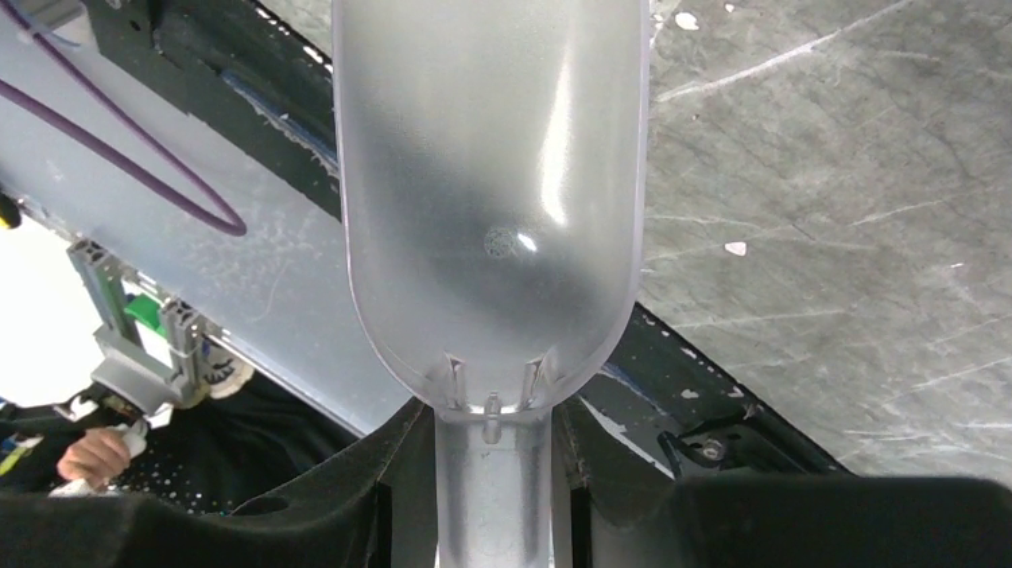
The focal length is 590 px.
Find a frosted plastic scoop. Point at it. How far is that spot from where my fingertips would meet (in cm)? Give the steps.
Where the fingertips would meet: at (499, 394), depth ~ 14.9 cm
Frosted plastic scoop: at (493, 88), depth ~ 10.7 cm
Ahead = object depth - fingertip depth = 10.7 - 14.9 = -4.2 cm
Right of the fingertips ~ 0.0 cm
Down from the fingertips ~ -6.1 cm
Total distance = sqrt(ahead**2 + right**2 + down**2) = sqrt((-4.2)**2 + 0.0**2 + (-6.1)**2) = 7.4 cm
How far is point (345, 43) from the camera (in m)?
0.108
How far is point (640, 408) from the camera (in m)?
0.408
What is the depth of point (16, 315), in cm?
124.2
